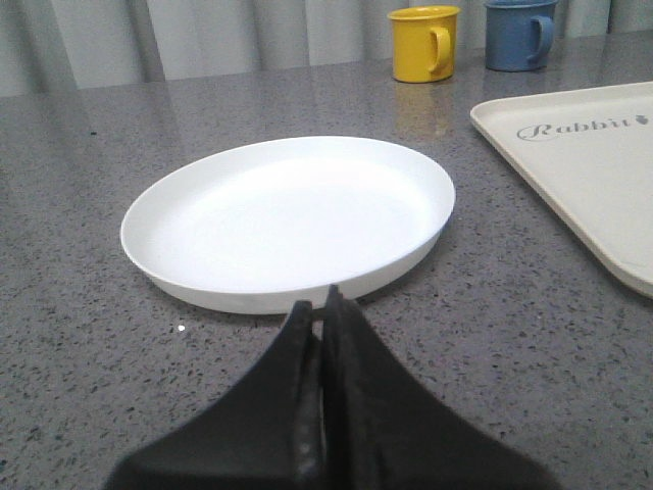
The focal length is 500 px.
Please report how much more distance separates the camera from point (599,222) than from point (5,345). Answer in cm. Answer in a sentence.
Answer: The depth of point (599,222) exceeds that of point (5,345) by 3.7 cm.
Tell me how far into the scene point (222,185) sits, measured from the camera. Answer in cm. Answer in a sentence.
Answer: By my estimate, point (222,185) is 35.1 cm from the camera.
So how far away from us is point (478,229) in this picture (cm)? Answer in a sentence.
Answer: The distance from the camera to point (478,229) is 27.4 cm.
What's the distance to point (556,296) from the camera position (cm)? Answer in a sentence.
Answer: The range from the camera to point (556,296) is 21.8 cm.
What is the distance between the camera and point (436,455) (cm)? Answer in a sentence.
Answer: Point (436,455) has a depth from the camera of 6.1 cm.
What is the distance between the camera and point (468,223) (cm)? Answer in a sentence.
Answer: The distance from the camera to point (468,223) is 28.0 cm.
